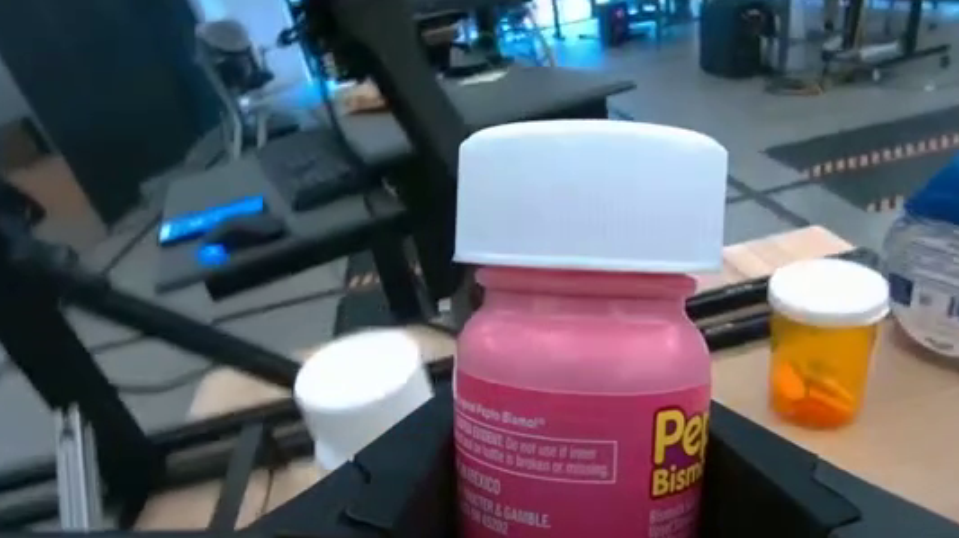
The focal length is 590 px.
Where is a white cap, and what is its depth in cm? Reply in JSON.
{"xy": [591, 195], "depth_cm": 7.3}
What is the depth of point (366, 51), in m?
0.486
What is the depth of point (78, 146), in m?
3.598
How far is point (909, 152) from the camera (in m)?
2.968
